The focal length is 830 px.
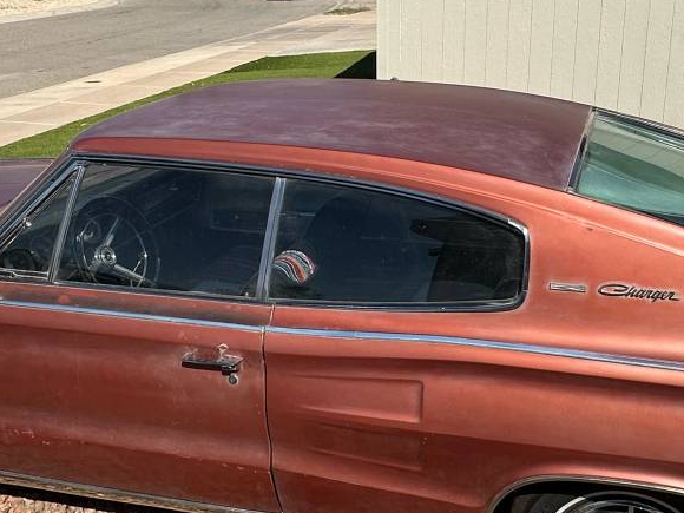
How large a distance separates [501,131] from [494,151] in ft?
0.89

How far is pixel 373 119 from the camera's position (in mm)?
2978

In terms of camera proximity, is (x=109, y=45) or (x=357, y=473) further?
(x=109, y=45)

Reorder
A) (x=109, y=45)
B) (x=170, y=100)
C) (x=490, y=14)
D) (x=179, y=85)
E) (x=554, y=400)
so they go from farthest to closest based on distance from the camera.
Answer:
(x=109, y=45), (x=179, y=85), (x=490, y=14), (x=170, y=100), (x=554, y=400)

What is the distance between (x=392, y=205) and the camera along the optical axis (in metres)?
2.55

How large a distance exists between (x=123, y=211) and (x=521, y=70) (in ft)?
20.8

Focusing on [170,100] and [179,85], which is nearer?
[170,100]

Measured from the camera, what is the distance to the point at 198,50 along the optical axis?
17.7m

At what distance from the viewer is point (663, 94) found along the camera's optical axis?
8139 millimetres

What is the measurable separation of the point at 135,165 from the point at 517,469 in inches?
62.3

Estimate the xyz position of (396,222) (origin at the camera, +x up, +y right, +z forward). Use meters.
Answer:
(0.11, 0.17, 2.56)

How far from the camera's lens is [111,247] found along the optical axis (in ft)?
9.82

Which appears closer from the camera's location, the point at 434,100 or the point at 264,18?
the point at 434,100

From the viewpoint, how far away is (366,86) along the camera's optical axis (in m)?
3.59

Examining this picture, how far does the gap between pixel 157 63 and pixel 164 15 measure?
10962 mm

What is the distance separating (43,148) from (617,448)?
7771 millimetres

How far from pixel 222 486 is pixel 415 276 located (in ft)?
3.22

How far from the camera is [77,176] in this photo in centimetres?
291

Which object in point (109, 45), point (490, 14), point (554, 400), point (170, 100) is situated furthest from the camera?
point (109, 45)

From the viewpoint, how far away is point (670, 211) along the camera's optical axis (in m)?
2.53

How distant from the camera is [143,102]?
1170 centimetres

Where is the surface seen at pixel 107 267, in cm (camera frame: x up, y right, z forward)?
(-3, -79, 294)

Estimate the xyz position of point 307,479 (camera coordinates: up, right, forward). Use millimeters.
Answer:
(-697, -103, 2756)
